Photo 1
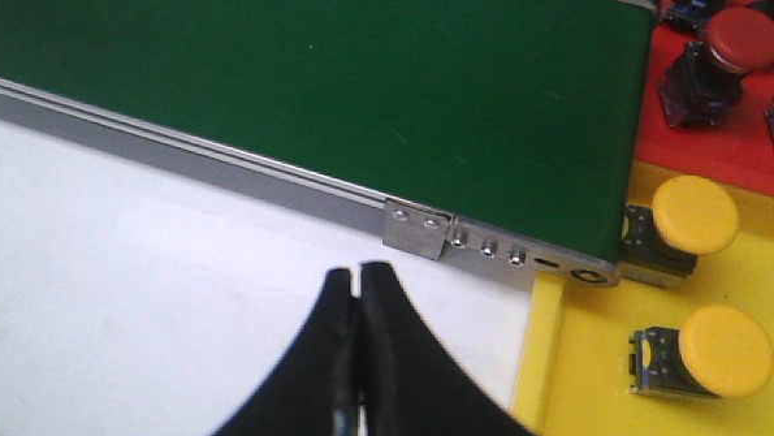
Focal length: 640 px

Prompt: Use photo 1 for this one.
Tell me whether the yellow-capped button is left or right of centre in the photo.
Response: right

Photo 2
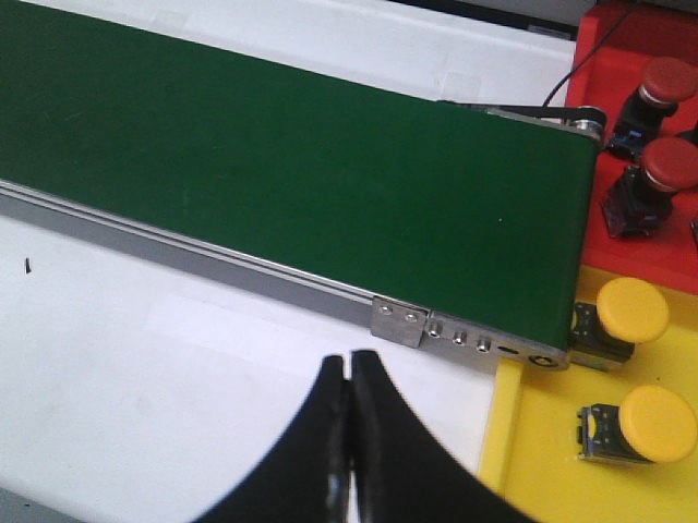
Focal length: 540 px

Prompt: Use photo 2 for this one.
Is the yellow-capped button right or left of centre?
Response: right

